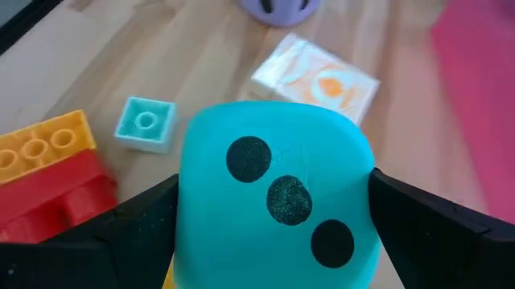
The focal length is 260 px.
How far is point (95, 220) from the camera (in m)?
0.067
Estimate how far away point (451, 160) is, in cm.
22.5
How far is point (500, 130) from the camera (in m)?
0.198
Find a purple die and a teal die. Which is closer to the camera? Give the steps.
Purple die: pixel (279, 12), depth ≈ 24.3 cm
Teal die: pixel (276, 231), depth ≈ 9.1 cm
Depths: 9.1 < 24.3
Closer: teal die
